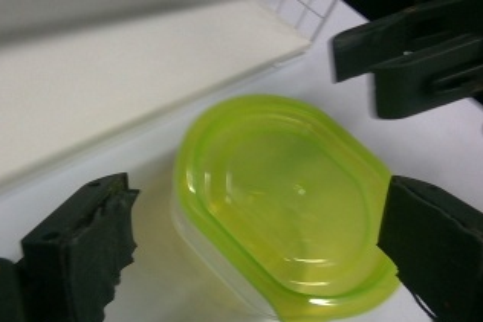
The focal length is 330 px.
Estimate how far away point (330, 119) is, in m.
0.16
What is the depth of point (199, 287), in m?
0.16
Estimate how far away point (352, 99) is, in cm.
30.8
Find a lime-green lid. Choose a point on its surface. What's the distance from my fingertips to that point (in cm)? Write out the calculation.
Where the fingertips would meet: at (256, 202), depth: about 11.2 cm
Lime-green lid: at (282, 182), depth: about 14.6 cm
Forward = object depth - fingertip depth = 14.6 - 11.2 = 3.4 cm
Right of the fingertips: about 1.5 cm
Down from the fingertips: about -0.7 cm
Distance = sqrt(forward^2 + right^2 + down^2) = sqrt(3.4^2 + 1.5^2 + (-0.7)^2) = 3.8 cm
